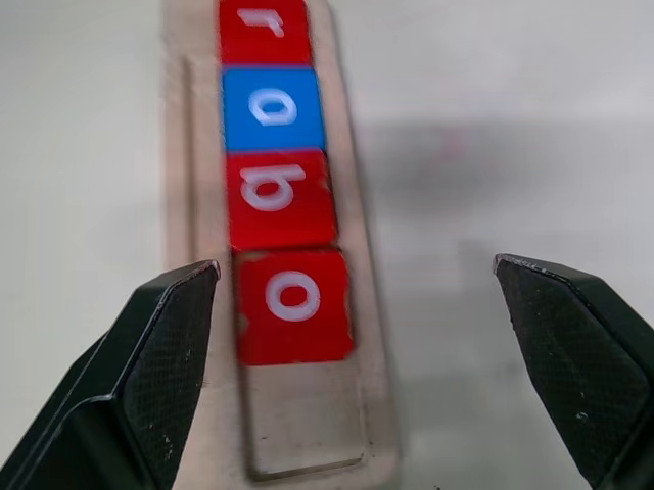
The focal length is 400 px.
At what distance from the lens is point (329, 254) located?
13.0cm

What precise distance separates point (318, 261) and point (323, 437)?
5.5cm

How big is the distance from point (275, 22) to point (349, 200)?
0.074m

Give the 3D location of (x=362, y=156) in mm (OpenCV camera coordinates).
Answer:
(16, -35, 159)

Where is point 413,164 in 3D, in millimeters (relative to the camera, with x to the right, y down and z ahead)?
(37, -32, 163)

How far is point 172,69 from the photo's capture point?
0.157 metres

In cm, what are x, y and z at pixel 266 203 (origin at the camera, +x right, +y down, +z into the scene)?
(-1.8, -1.4, 13.3)

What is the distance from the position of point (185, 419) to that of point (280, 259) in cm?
5.9

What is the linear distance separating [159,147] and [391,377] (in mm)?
121

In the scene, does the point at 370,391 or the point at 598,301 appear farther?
the point at 370,391

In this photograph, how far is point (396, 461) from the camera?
12.9 cm

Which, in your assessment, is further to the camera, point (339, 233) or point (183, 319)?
point (339, 233)

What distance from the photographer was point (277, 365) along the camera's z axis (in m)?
0.127

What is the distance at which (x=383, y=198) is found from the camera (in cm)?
15.7

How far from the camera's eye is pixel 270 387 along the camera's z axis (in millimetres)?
126

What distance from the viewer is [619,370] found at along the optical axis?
64mm

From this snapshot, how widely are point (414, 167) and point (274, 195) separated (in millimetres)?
62

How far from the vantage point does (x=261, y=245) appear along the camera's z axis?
128 millimetres

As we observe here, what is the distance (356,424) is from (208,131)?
4.51 inches

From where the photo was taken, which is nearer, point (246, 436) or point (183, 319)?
point (183, 319)

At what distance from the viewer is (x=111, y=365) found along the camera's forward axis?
60 millimetres
